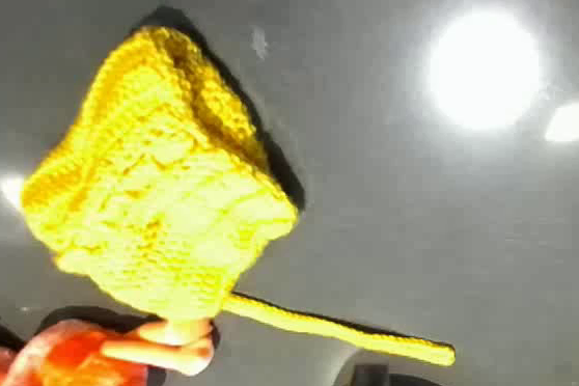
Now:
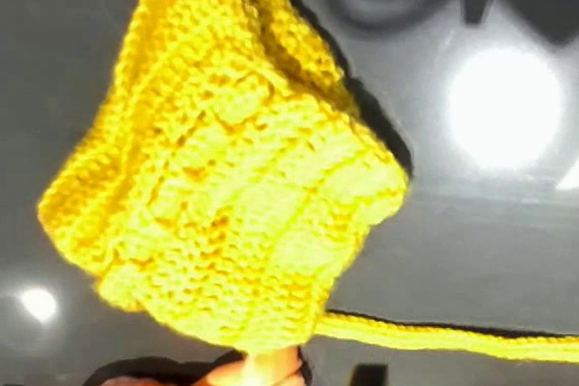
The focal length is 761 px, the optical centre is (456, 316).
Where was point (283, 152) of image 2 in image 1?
[203, 185]
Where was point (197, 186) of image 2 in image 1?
[136, 201]
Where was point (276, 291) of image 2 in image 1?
[193, 278]
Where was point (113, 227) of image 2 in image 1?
[72, 221]
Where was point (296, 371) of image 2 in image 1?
[206, 335]
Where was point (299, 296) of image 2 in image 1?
[210, 283]
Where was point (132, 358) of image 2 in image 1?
[81, 305]
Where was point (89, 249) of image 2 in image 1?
[53, 233]
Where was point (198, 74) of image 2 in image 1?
[141, 126]
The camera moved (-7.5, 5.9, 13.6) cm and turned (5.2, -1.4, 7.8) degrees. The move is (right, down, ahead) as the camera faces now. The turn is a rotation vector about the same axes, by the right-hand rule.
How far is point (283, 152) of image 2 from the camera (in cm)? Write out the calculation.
Match in image 1: (203, 185)
Lens distortion: small
Corrected for the turn = (203, 185) rotated by (-5.2, 1.4, -7.8) degrees = (215, 289)
Shift in y = 289 − 152 = 137 px
Pixels from centre = 289 − 316 = -27 px
Depth = (focal length × move down − pixels from centre × move ahead) ÷ shift = (761 × 5.9 − (-27) × 13.6) ÷ 137 = (4489.9 − (-367.2)) ÷ 137 = 4857.1 ÷ 137 = 35.5 cm
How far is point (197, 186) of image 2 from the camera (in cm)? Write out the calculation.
Match in image 1: (136, 201)
Lens distortion: small
Corrected for the turn = (136, 201) rotated by (-5.2, 1.4, -7.8) degrees = (152, 314)
Shift in y = 314 − 186 = 128 px
Pixels from centre = 314 − 316 = -2 px
Depth = (focal length × move down − pixels from centre × move ahead) ÷ shift = (761 × 5.9 − (-2) × 13.6) ÷ 128 = (4489.9 − (-27.2)) ÷ 128 = 4517.1 ÷ 128 = 35.3 cm
